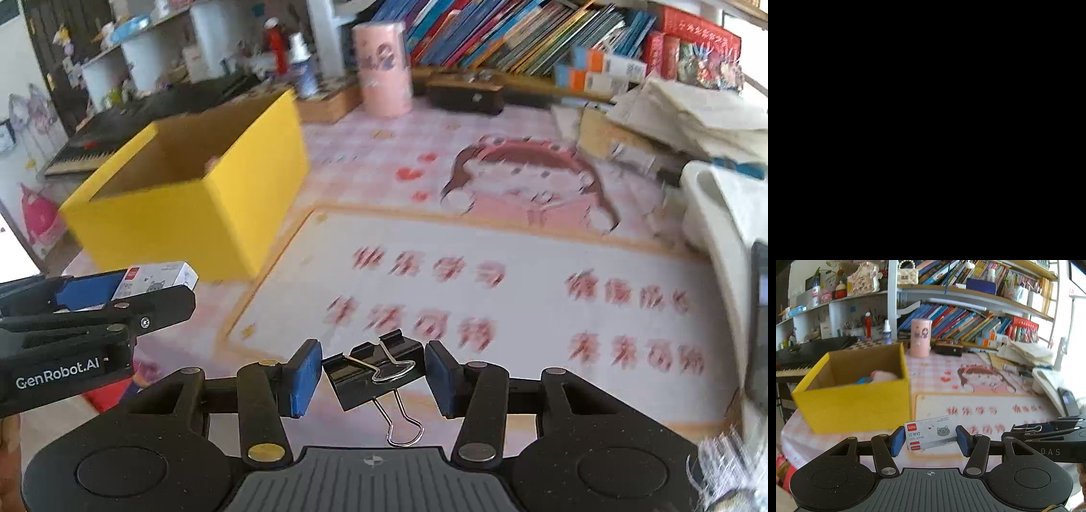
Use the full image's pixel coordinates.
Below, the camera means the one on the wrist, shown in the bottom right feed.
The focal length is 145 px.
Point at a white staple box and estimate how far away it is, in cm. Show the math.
Position in the image: (931, 433)
Opposite edges: (906, 437), (955, 428)
Span in the image = √((955 - 906)² + (437 - 428)²) = 50 px
Actual span ≈ 5.0 cm
Depth = focal length · actual span / span in the image = 145 · 5.0 / 50 = 14.5 cm
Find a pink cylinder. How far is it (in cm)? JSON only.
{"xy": [921, 340], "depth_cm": 56.2}
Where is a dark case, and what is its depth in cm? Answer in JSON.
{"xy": [947, 349], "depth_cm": 63.0}
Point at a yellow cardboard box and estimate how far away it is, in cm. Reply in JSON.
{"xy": [853, 401], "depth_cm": 22.3}
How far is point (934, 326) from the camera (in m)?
0.713
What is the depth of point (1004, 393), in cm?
42.8
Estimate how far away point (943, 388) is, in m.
0.429
